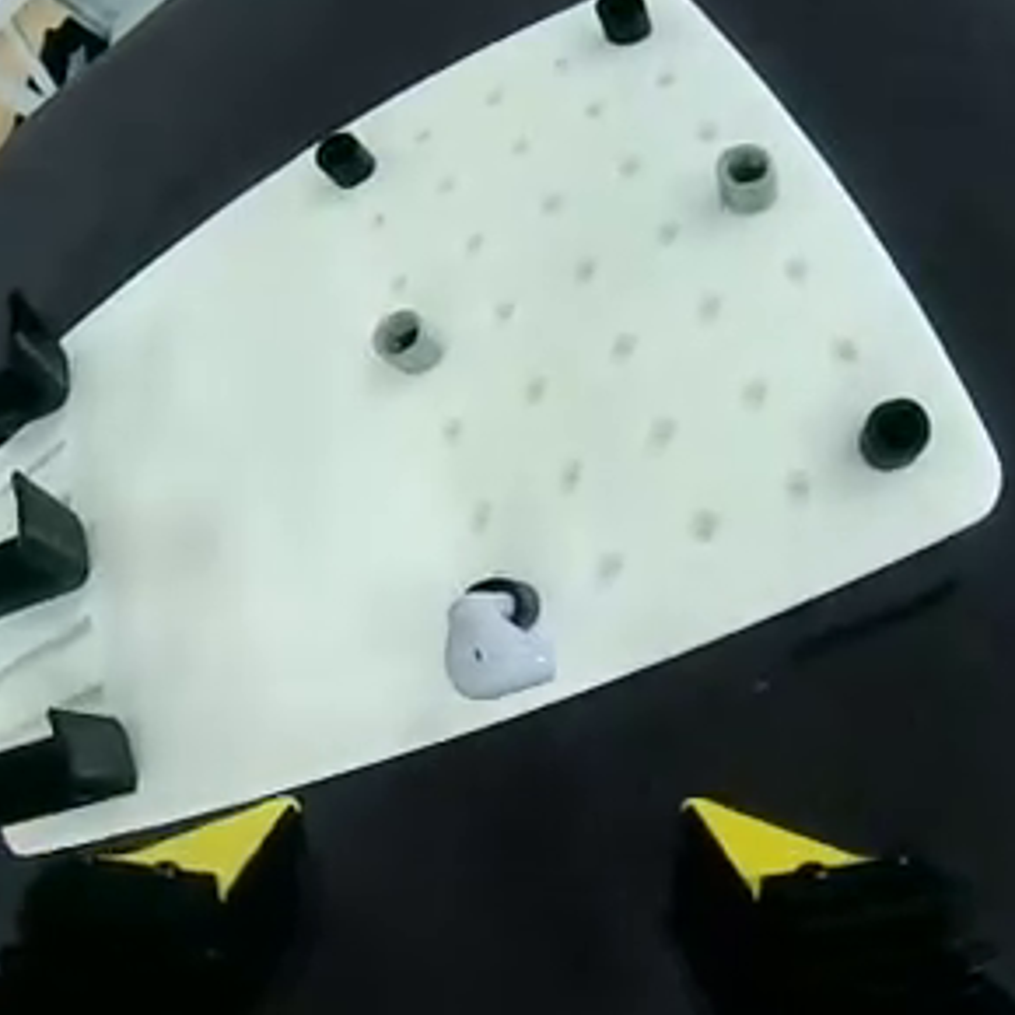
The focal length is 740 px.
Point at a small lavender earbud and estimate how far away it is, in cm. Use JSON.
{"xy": [495, 645], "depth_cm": 11.5}
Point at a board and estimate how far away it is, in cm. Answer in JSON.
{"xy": [558, 292], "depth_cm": 15.2}
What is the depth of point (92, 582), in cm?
18.9
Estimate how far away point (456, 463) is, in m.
0.154
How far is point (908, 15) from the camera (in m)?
0.137
